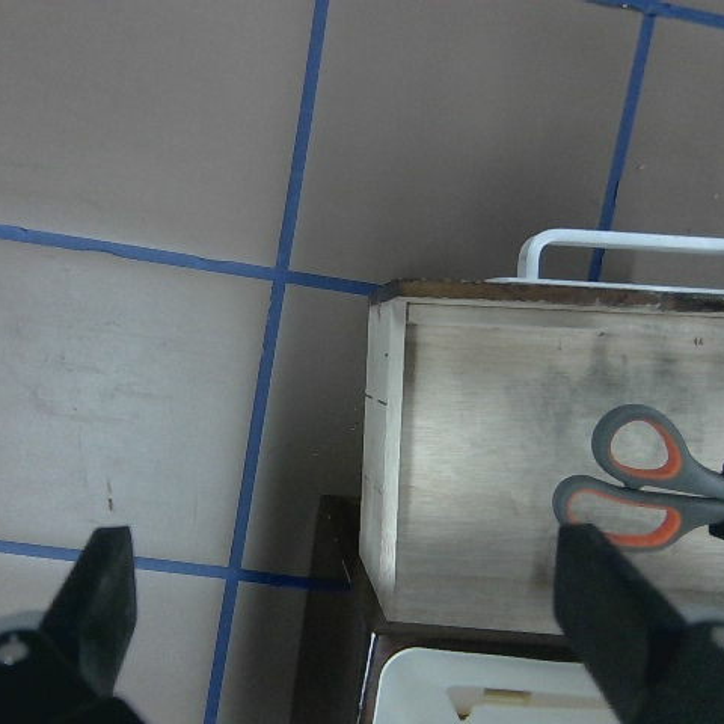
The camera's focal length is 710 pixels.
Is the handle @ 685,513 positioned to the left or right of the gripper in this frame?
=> Right, judging by the image.
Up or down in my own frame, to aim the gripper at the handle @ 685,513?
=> For pointing at the handle @ 685,513, the required vertical shift in the gripper's own frame is down.
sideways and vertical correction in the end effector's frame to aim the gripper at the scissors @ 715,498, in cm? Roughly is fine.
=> It's 20 centimetres to the right and 7 centimetres down in the gripper's frame.
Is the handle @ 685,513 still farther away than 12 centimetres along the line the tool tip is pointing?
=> yes
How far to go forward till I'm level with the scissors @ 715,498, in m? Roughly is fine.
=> 0.20 metres in the pointing direction.
